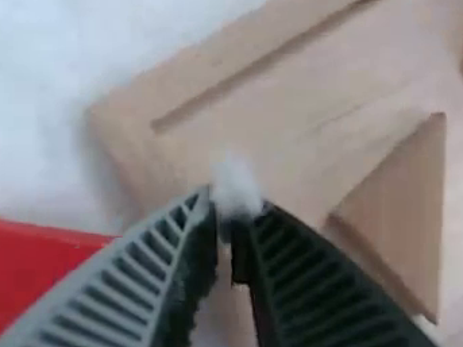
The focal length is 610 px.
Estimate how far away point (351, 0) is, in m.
0.148
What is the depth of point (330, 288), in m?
0.096
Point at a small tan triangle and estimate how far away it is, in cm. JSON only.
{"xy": [392, 212], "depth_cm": 14.5}
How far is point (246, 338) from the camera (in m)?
0.137
